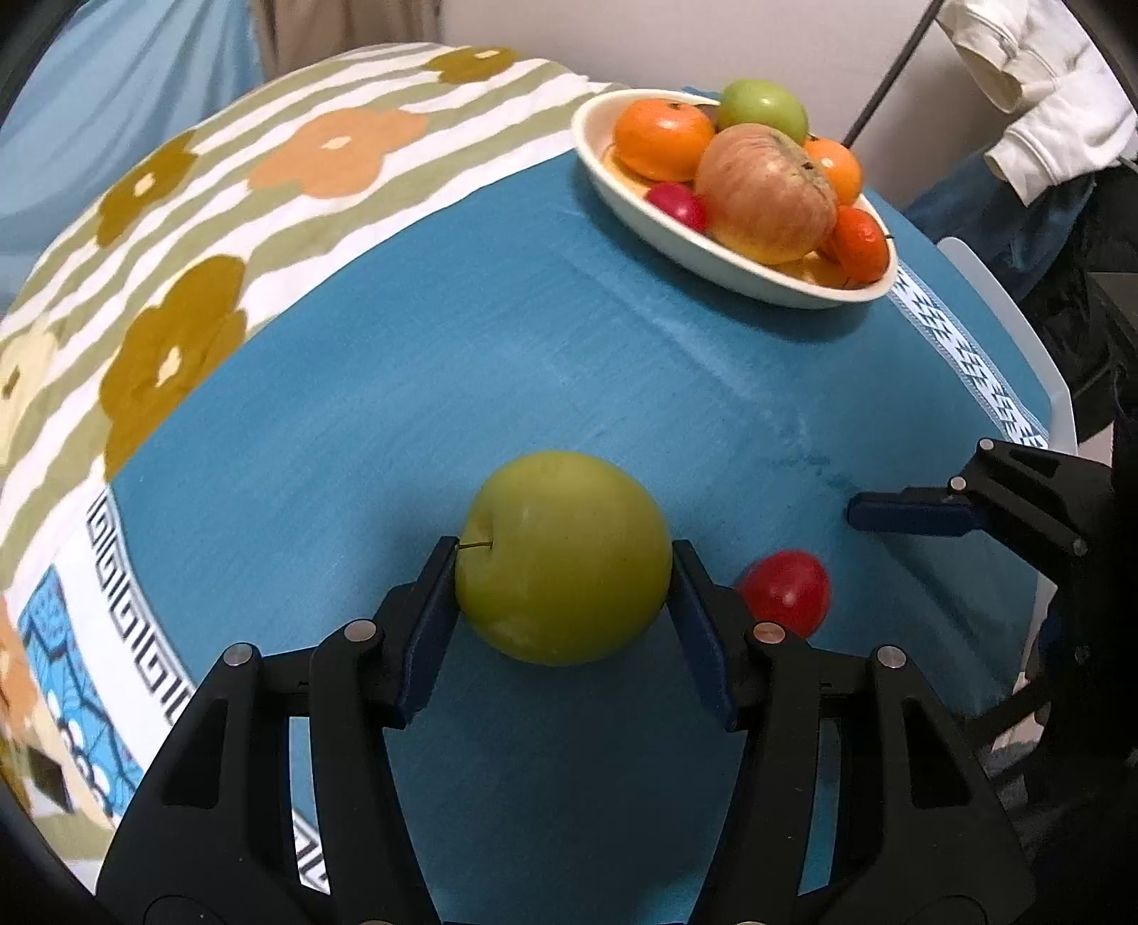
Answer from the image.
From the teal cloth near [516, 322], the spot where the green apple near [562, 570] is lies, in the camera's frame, 0.8in right, 2.8in down and 3.4in back.
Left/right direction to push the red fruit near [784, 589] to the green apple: left.
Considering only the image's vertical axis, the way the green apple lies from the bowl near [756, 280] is down.
